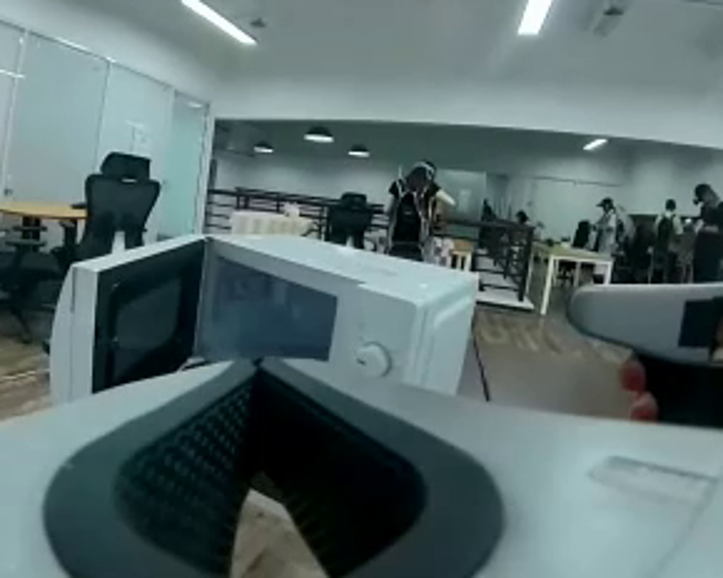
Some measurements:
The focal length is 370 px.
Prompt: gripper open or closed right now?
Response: Closed, tips together

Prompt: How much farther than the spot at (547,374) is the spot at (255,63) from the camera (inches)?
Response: Approximately 143.3 inches.

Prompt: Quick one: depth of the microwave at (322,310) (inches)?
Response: Approximately 21.5 inches.

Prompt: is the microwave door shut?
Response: No, the microwave door is swung open.

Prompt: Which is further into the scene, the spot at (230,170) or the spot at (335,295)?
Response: The spot at (230,170).

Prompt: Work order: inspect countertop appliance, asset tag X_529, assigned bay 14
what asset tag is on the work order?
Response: The asset tag is X_529.

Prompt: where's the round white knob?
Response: It's on the front of the white microwave.

